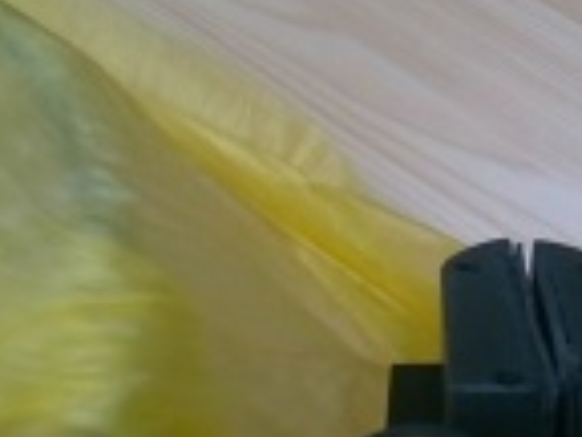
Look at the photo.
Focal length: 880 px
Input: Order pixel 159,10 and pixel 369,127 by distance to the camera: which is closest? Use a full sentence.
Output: Out of pixel 159,10 and pixel 369,127, closest to the camera is pixel 369,127.
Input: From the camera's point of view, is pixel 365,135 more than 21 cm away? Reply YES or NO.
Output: YES.
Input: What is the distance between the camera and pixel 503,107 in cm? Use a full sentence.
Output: From the lens, pixel 503,107 is about 28.4 cm away.
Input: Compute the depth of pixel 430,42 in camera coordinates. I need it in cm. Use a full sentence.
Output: The camera depth at pixel 430,42 is 31.4 cm.
